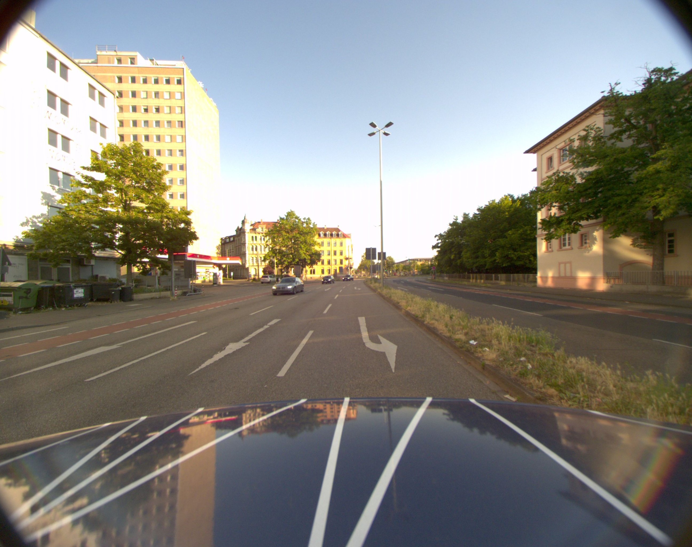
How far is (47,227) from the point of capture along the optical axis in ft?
51.1

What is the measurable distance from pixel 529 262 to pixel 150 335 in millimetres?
32079

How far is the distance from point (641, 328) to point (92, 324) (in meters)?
19.3

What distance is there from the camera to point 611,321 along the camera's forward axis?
784 centimetres

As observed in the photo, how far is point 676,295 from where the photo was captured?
12780 mm

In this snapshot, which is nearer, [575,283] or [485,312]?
[485,312]

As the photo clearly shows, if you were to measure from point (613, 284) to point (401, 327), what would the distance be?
18.8 meters

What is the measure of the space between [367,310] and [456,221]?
35625 millimetres

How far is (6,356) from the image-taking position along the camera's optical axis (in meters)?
5.77

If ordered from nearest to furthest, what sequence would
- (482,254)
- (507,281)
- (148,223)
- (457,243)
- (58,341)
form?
(58,341), (148,223), (507,281), (482,254), (457,243)

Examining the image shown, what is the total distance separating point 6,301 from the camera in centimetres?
1125

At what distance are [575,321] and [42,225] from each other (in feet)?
100

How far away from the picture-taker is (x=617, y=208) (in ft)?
44.6

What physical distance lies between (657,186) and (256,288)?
34.7 metres

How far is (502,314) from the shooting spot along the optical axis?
9393 millimetres

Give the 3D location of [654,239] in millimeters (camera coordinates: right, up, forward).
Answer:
(18389, 2179, 14565)

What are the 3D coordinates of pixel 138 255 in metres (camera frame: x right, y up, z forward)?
(-17.85, 1.80, 20.75)

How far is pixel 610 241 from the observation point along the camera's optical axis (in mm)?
16518

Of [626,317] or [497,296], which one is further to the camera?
[497,296]

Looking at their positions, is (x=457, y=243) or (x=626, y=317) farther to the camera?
(x=457, y=243)

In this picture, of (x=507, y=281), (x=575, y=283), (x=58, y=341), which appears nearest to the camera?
(x=58, y=341)

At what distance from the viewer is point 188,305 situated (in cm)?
1526

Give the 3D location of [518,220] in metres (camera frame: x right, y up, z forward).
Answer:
(20.32, 6.65, 28.85)
